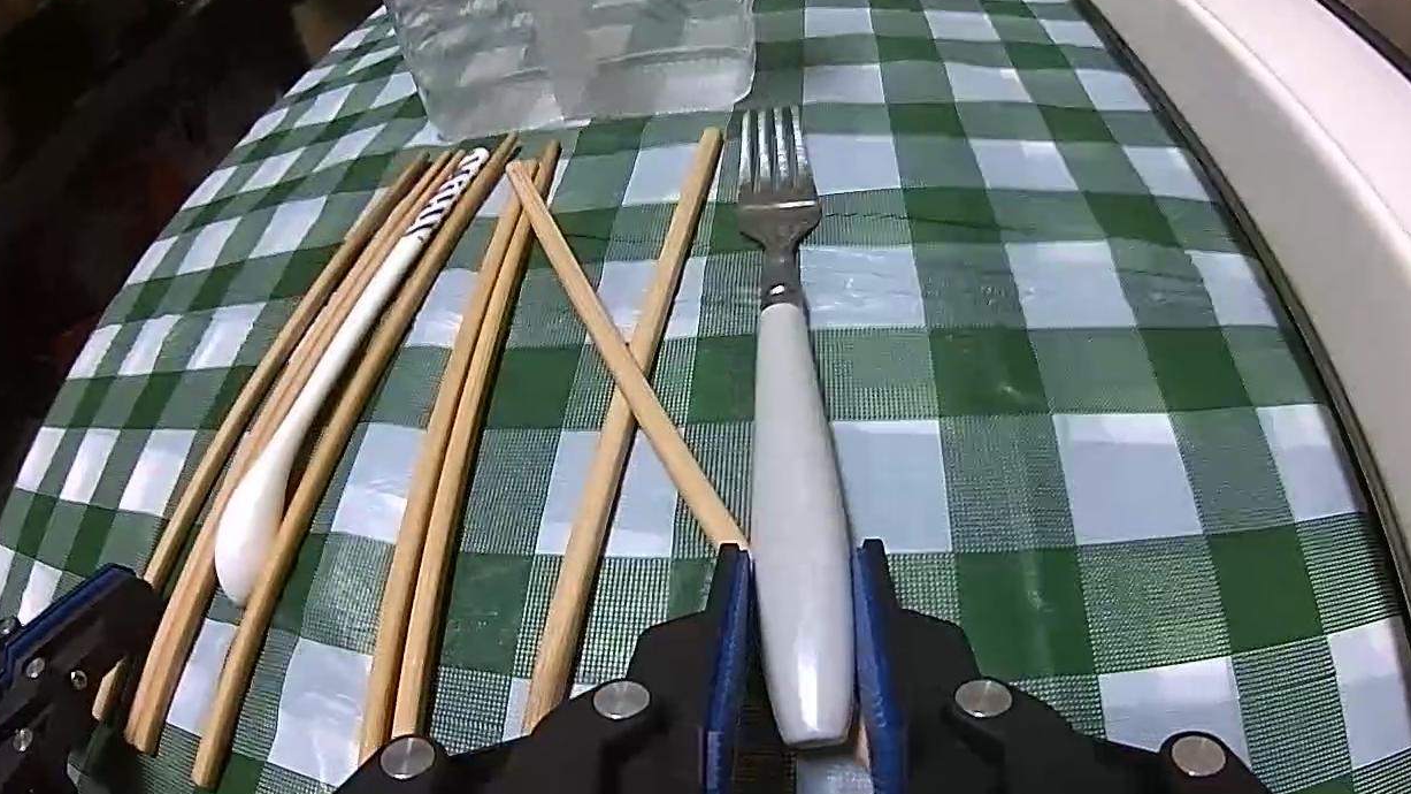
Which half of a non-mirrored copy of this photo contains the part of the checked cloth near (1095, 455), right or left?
right
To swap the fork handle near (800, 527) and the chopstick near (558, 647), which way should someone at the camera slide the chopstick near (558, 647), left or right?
right
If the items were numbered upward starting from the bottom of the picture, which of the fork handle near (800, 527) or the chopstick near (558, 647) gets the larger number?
the fork handle
